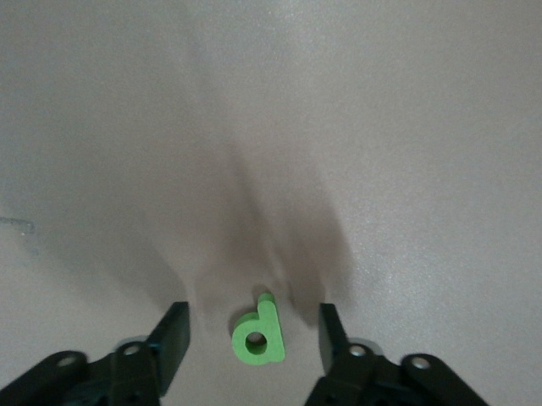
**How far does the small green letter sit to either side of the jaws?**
With respect to the gripper tips, the lateral displacement of the small green letter is 0.005 m right.

